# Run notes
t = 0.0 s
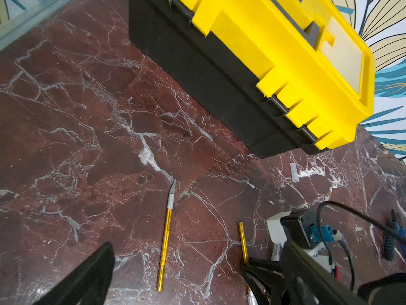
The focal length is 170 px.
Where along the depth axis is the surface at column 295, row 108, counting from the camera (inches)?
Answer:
approximately 8.2 inches
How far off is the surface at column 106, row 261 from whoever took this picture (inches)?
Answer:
approximately 3.4 inches
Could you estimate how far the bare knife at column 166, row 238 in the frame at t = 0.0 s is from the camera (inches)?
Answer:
approximately 9.3 inches
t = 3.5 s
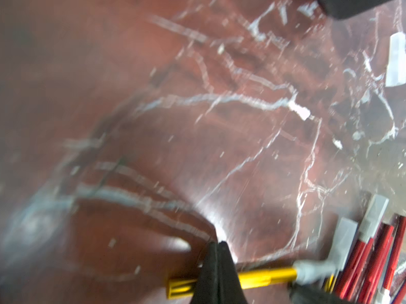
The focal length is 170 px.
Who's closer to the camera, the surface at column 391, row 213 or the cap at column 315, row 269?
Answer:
the cap at column 315, row 269
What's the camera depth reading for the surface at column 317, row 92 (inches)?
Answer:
approximately 4.4 inches
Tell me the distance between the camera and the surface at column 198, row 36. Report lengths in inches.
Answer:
approximately 3.0 inches
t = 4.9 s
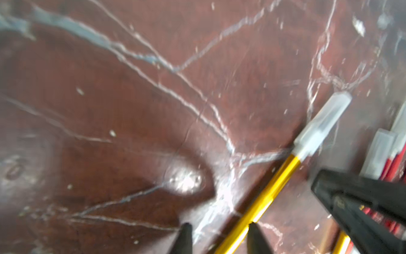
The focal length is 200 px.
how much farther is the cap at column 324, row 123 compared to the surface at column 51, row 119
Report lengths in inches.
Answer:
approximately 1.9 inches
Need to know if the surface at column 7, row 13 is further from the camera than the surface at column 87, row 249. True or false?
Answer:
false
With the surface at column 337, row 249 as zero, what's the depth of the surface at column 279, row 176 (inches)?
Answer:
approximately -1.8 inches
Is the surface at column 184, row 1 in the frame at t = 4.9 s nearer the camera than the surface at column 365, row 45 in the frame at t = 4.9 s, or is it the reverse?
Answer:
the surface at column 184, row 1 in the frame at t = 4.9 s
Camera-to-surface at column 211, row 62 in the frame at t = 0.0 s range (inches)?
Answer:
approximately 9.4 inches
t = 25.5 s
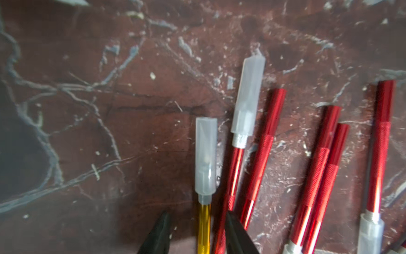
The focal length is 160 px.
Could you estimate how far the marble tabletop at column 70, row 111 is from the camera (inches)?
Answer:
approximately 3.0 inches
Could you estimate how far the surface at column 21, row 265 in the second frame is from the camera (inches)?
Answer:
approximately 2.6 inches
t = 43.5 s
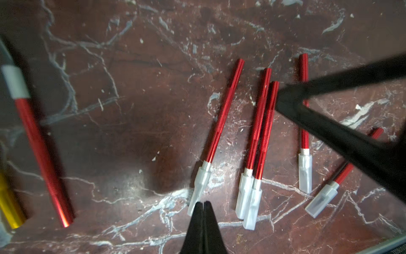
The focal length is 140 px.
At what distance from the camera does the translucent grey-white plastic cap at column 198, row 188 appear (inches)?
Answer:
approximately 5.2 inches
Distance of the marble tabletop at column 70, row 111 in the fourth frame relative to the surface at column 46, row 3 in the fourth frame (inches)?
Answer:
approximately 1.8 inches
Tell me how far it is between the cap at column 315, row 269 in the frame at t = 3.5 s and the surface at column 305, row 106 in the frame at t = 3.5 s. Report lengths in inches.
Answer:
approximately 4.8 inches
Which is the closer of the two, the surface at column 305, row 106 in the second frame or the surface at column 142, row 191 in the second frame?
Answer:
the surface at column 142, row 191 in the second frame
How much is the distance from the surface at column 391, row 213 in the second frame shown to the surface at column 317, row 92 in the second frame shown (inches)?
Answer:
approximately 8.3 inches
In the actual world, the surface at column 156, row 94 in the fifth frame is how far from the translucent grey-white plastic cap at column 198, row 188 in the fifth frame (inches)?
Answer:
approximately 3.5 inches
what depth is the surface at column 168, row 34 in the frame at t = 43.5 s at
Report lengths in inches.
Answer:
approximately 4.7 inches
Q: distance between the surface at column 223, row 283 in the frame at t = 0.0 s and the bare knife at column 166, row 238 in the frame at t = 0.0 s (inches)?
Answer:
approximately 4.4 inches
